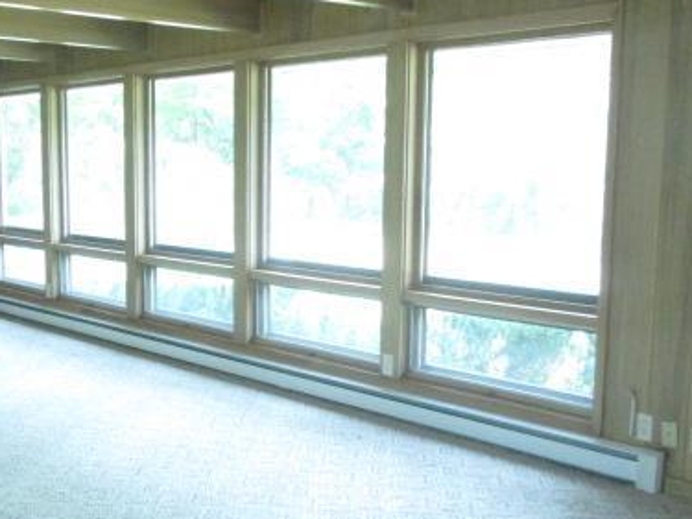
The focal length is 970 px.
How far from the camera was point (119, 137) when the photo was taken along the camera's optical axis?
302 inches

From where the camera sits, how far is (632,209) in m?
4.40

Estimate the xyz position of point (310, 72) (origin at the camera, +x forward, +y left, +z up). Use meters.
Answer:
(6.10, 0.22, 1.16)

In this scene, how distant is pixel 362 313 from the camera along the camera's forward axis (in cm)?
584

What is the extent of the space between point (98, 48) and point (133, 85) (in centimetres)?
40

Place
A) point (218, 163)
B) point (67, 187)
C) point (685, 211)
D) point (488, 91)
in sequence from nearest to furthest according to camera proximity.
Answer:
point (685, 211), point (488, 91), point (218, 163), point (67, 187)

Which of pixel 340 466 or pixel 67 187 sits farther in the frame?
pixel 67 187

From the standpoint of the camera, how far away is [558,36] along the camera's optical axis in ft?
15.5

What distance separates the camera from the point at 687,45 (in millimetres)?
4165

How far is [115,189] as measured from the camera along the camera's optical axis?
25.6 feet

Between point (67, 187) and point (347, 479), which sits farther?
point (67, 187)

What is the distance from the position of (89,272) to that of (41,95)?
158 cm

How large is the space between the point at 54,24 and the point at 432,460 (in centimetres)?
397

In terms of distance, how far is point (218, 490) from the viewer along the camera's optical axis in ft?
13.8

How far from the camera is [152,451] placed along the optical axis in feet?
15.5

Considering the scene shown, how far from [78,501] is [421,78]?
2853mm

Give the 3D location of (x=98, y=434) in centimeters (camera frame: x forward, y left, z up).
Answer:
(499, 129, -92)

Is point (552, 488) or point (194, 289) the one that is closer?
point (552, 488)

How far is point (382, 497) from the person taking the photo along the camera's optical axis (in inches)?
163

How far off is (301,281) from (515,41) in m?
2.04

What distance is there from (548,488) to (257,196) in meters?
2.97

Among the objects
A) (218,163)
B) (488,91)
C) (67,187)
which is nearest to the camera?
(488,91)

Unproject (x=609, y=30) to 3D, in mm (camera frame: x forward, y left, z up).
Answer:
(4530, -1206, 1044)
